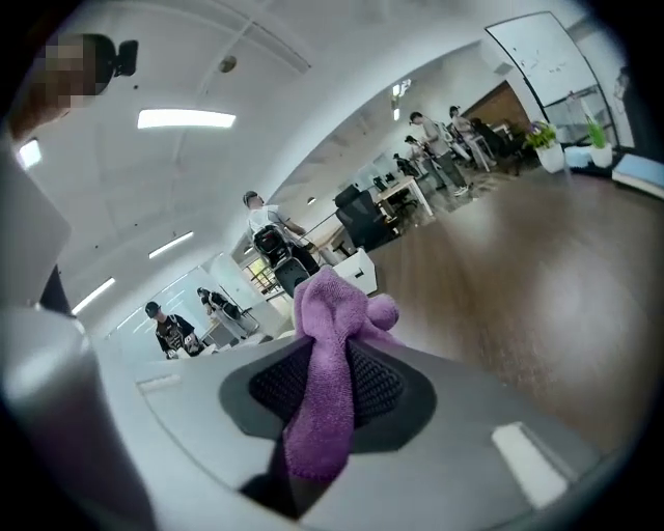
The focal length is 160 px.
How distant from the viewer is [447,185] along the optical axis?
124.87 inches

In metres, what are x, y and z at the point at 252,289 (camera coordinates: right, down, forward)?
(-2.705, 1.058, 4.996)

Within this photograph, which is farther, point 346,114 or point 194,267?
point 194,267

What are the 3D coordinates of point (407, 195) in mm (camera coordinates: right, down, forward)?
(1966, -1656, 3698)

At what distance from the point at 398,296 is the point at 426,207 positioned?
107.00 inches

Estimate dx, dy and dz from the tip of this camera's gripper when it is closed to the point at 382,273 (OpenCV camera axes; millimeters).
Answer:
(156, -11, 342)

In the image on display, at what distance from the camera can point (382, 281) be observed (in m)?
0.412

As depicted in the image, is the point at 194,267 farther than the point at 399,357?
Yes

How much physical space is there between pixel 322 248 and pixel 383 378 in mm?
2141

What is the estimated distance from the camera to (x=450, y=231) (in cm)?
37.2

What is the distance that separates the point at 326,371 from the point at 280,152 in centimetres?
357.6

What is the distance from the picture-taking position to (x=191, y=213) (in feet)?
12.426

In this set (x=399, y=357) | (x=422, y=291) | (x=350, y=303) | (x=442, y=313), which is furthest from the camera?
(x=422, y=291)

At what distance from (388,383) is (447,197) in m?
3.615

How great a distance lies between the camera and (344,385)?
88 millimetres

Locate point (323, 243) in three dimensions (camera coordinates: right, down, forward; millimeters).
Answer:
(-123, -229, 2252)

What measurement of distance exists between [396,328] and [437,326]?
0.232 feet

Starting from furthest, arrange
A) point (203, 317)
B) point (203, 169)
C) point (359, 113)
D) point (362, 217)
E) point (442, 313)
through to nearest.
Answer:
point (203, 317)
point (203, 169)
point (359, 113)
point (362, 217)
point (442, 313)

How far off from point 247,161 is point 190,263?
3494 millimetres

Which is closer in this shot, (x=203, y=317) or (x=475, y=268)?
(x=475, y=268)

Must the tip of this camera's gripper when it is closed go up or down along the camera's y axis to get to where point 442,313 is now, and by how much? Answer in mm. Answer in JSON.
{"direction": "down", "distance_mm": 34}

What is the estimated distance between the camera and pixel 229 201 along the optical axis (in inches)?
147.93

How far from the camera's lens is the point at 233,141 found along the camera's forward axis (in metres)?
2.734

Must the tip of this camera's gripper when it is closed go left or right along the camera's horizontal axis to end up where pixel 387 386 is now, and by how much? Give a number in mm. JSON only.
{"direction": "right", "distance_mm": 34}

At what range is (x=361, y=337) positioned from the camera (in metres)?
0.101

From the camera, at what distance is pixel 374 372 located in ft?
0.237

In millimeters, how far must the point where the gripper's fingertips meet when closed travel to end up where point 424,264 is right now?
333
